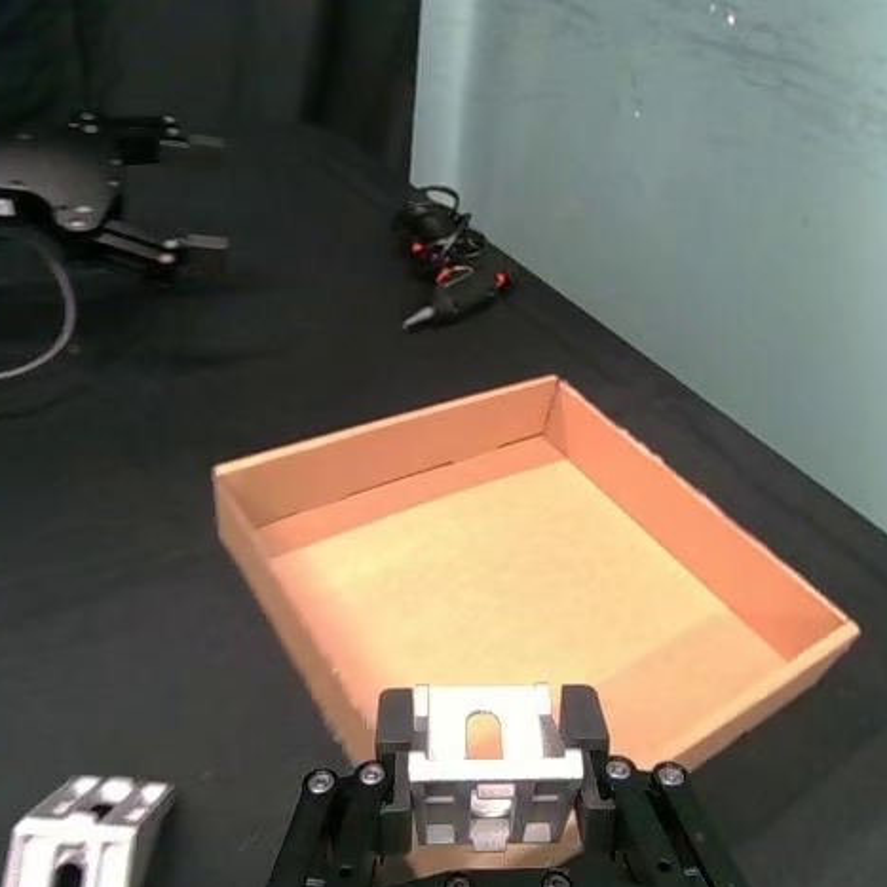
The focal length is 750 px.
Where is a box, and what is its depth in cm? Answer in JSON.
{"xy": [481, 540], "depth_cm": 37.0}
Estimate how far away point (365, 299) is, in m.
0.543
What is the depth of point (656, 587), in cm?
36.3
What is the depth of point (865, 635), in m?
0.360
